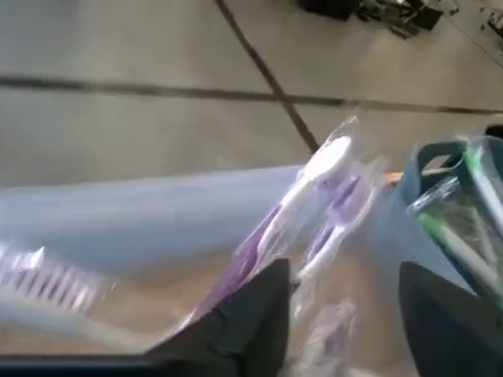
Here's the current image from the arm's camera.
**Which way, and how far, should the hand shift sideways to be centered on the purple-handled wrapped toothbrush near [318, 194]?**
Left 0.6 centimetres

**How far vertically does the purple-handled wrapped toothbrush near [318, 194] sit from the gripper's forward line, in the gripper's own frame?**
Up 0.5 centimetres

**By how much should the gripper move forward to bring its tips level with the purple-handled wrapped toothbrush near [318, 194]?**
Roughly 7.2 centimetres

